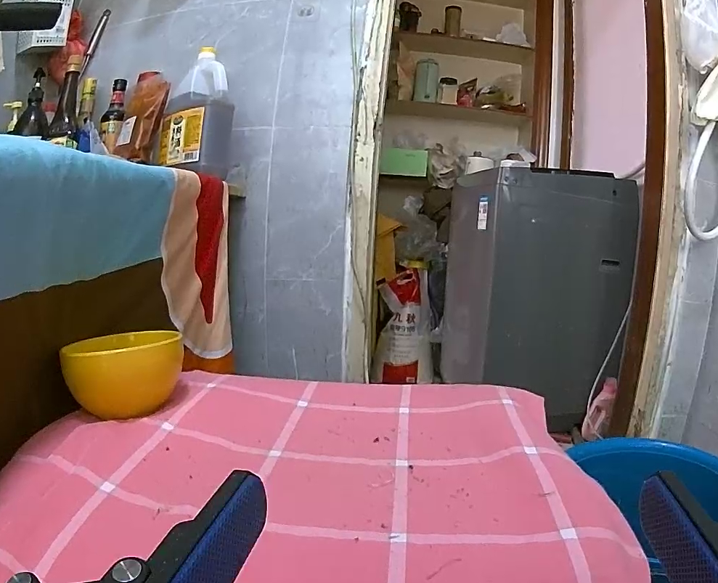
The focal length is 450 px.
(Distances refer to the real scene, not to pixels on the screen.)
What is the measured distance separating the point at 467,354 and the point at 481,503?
1.19 m

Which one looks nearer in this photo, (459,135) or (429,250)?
(429,250)

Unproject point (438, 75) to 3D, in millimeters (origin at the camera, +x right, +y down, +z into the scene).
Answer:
(342, -1080, 2011)

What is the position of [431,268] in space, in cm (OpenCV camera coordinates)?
(30.3, -9.9, 186.4)

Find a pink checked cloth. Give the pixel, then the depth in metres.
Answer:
(374, 512), 0.265 metres

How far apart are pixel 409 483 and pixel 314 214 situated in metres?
0.63

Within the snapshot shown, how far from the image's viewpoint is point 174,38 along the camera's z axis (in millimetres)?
797

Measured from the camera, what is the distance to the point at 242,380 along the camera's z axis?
1.618 ft

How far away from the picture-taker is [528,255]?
1.21m

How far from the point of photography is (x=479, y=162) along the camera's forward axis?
198.9 cm

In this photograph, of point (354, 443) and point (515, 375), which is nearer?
point (354, 443)

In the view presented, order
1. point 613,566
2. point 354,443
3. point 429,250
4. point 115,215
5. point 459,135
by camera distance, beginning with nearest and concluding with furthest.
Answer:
point 613,566 → point 354,443 → point 115,215 → point 429,250 → point 459,135

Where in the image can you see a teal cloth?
[11,221]

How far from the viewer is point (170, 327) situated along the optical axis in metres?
0.59

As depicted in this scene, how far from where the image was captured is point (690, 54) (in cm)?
70.2

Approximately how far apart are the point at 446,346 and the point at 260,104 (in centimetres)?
117.8

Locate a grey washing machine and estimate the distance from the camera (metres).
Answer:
[541,287], 1.224 metres

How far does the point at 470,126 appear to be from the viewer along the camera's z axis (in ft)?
6.83

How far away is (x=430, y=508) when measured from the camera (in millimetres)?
269

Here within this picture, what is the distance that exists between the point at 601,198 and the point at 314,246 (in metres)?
0.89

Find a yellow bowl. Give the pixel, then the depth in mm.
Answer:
[121,372], 354 mm
